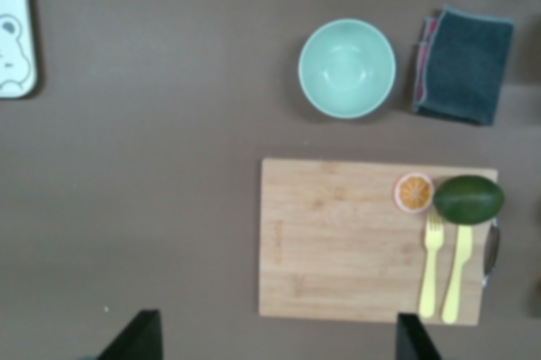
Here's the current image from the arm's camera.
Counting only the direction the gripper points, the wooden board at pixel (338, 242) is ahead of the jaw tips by 15.9 in.
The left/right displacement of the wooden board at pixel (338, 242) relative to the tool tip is 2.2 in right.
